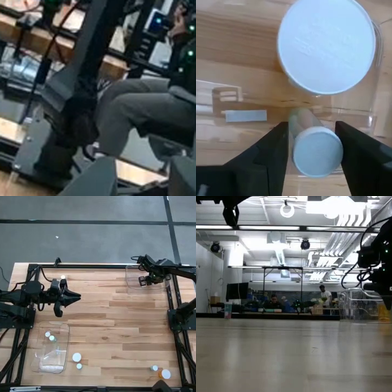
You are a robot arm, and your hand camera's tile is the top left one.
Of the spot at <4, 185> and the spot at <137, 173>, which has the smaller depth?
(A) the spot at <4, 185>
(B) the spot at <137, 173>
(A)
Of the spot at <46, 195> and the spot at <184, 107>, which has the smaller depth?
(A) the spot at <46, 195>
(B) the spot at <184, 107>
(A)
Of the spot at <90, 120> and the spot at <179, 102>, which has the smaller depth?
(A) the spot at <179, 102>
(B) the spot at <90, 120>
(B)
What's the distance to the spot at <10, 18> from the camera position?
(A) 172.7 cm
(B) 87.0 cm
(A)
